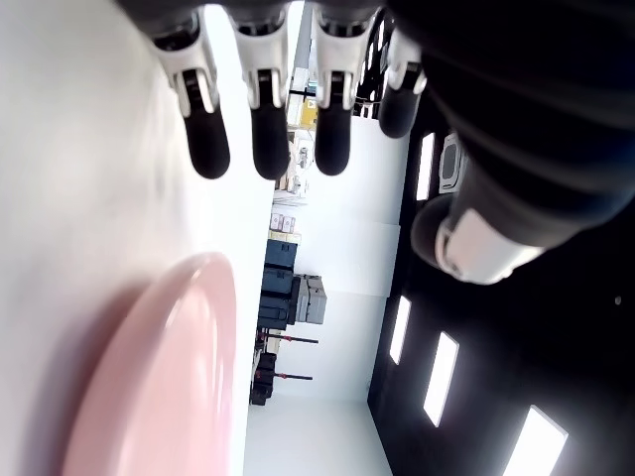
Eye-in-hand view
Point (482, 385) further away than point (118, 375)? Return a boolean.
True
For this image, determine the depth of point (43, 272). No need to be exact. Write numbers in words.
Seven centimetres.
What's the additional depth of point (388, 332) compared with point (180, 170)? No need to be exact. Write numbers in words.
Four hundred fifty-four centimetres.
